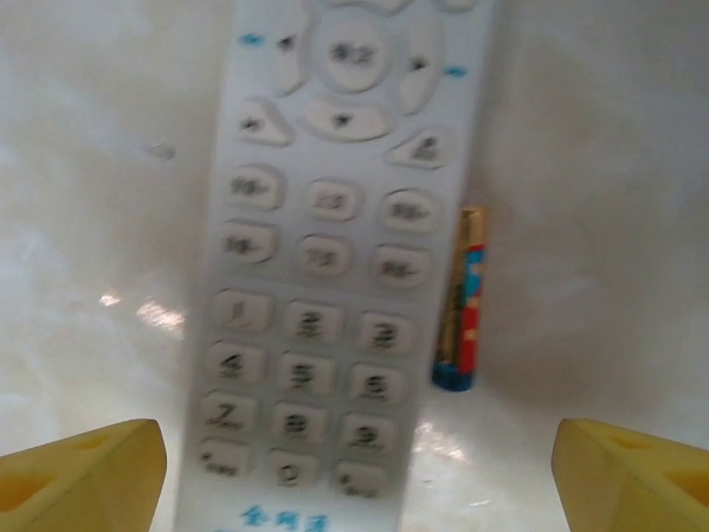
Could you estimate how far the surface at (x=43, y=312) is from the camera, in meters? 0.114m
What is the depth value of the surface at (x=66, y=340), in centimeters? 11.5cm
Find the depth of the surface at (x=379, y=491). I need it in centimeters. 9.7cm
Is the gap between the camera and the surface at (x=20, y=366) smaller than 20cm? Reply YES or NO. YES
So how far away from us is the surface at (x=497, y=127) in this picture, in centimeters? 10.3cm
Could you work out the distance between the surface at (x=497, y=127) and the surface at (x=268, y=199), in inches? 2.1in
